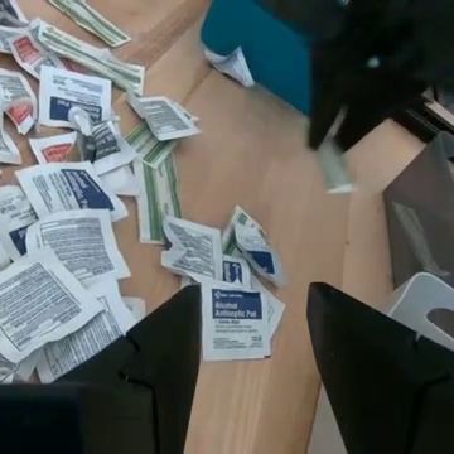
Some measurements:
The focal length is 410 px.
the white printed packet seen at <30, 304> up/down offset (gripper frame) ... down by 5.1 cm
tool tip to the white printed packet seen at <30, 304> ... 14.1 cm
